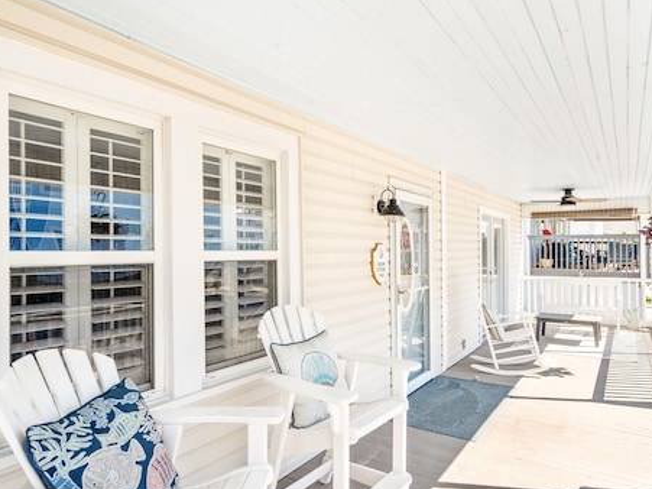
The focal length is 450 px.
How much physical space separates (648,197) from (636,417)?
219 inches

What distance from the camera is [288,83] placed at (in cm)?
254

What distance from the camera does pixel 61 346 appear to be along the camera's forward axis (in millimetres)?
1918

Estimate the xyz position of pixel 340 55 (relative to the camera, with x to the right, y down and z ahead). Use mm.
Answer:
(75, -896, 2121)

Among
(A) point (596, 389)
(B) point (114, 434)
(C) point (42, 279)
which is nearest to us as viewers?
(B) point (114, 434)

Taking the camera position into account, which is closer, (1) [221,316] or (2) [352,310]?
(1) [221,316]

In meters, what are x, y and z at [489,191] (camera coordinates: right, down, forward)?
(2.63, -0.85, 6.96)

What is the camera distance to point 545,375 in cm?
488

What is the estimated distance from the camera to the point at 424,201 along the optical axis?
15.5 ft

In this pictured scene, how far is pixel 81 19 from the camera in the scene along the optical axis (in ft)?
6.22

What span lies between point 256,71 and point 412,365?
186 centimetres

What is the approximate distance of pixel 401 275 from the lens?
4346 millimetres

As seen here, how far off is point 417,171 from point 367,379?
215cm

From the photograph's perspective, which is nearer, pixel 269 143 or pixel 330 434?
pixel 330 434

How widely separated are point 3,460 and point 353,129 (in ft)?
9.17

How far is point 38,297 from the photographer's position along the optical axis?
6.07 feet

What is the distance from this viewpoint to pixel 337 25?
1829 millimetres

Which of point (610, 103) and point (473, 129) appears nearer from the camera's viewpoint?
point (610, 103)

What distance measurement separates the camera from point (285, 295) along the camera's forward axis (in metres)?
2.95

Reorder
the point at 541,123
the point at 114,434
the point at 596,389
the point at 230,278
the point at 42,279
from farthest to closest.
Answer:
1. the point at 596,389
2. the point at 541,123
3. the point at 230,278
4. the point at 42,279
5. the point at 114,434

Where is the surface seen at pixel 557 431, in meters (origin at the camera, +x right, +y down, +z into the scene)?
(1.82, 1.47, 3.35)

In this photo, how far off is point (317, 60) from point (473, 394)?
11.7 ft

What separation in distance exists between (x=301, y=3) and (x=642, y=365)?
18.8ft
